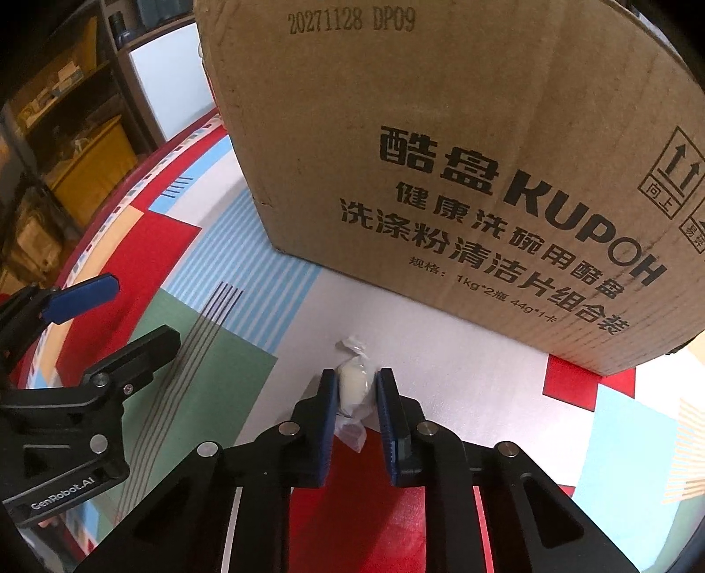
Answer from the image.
Q1. Report the depth value at the spot at [331, 273].
A1. 15cm

Q2. As seen in the photo, which lies farther from the camera: the spot at [341, 447] or the spot at [492, 271]?
A2. the spot at [341, 447]

Q3. Is the spot at [160, 120] further away from the camera than the spot at [273, 344]? Yes or no?
A3. yes

Q4. how far the spot at [492, 271] from the spot at [341, 447]
A4. 10cm

Q5. I want to know how far the spot at [353, 459] is from the camera.
A5. 11cm

